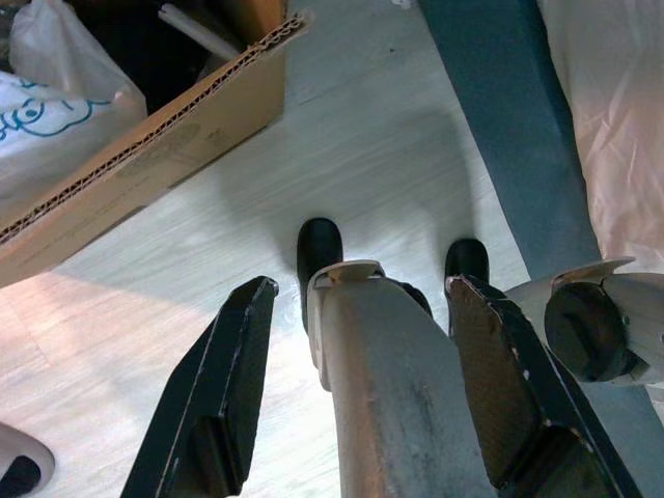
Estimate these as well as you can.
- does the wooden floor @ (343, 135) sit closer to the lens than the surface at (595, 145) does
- No
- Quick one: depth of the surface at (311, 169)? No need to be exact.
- Roughly 24 inches
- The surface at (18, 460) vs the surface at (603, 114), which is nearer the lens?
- The surface at (603, 114)
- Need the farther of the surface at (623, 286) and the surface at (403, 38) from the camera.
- The surface at (403, 38)
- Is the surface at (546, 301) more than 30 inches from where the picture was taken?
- No
